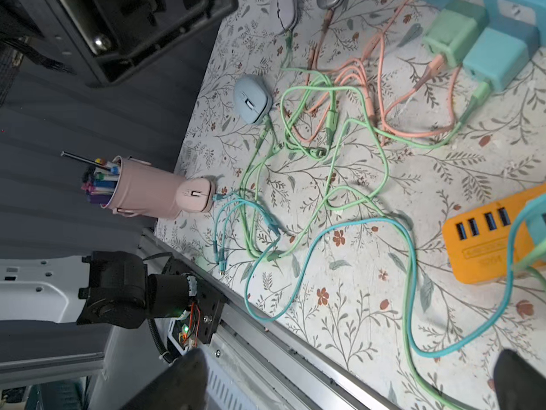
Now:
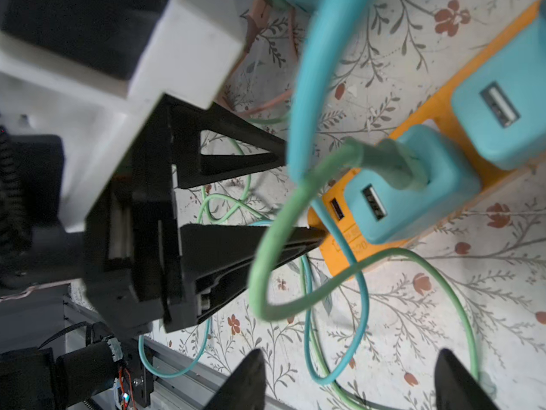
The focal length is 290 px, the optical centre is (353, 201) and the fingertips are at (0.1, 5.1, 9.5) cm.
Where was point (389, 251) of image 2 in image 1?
[508, 273]
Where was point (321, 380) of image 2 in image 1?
[401, 364]
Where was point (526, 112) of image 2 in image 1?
out of view
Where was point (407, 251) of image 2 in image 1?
[518, 280]
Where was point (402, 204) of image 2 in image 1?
out of view
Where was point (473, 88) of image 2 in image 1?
out of view
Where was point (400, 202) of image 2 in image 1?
out of view
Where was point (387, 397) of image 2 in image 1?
[465, 394]
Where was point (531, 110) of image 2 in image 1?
out of view
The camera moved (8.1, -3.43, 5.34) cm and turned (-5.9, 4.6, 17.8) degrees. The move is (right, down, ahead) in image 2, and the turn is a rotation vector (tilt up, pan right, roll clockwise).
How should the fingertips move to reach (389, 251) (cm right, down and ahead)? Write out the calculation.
In image 1: (508, 273)
Lens distortion: small
Corrected for the turn = (508, 273) rotated by (5.9, -4.6, -17.8) degrees = (487, 196)
Disparity in x = 487 − 389 = 98 px
Pixels from centre = 487 − 353 = 134 px
Depth = (focal length × move right − pixels from centre × move ahead) ÷ disparity = (290 × 8.1 − 134 × 5.34) ÷ 98 = (2349 − 715.56) ÷ 98 = 1633.44 ÷ 98 = 16.7 cm
Right of the camera ≈ 2.1 cm
Down from the camera ≈ 2.6 cm
From the fingertips = (right, down, depth) − fingertips = (2.1, 2.6, 16.7) − (0.1, 5.1, 9.5) = (2.0, -2.5, 7.2) cm
Would the fingertips close on that exact spot? no
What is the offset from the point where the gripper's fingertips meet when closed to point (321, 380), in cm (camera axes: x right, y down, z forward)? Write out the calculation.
In image 1: (401, 364)
Lens distortion: small
Corrected for the turn = (401, 364) rotated by (5.9, -4.6, -17.8) degrees = (416, 308)
Disparity in x = 416 − 321 = 95 px
Pixels from centre = 416 − 353 = 63 px
Depth = (focal length × move right − pixels from centre × move ahead) ÷ disparity = (290 × 8.1 − 63 × 5.34) ÷ 95 = (2349 − 336.42) ÷ 95 = 2012.58 ÷ 95 = 21.2 cm
Right of the camera ≈ -2.4 cm
Down from the camera ≈ 12.2 cm
From the fingertips = (right, down, depth) − fingertips = (-2.4, 12.2, 21.2) − (0.1, 5.1, 9.5) = (-2.5, 7.1, 11.7) cm
Would the fingertips close on that exact spot? no
